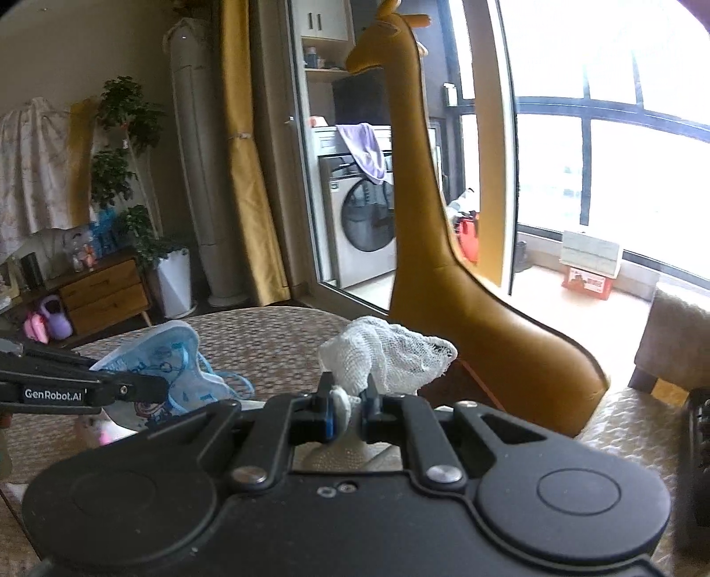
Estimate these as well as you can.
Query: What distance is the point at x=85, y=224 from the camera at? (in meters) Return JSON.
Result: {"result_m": 1.46}
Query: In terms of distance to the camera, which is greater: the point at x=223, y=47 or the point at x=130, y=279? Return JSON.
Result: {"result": "point at x=130, y=279"}
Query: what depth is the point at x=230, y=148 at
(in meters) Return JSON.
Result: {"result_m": 1.50}
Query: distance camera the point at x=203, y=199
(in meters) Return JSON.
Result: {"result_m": 1.67}
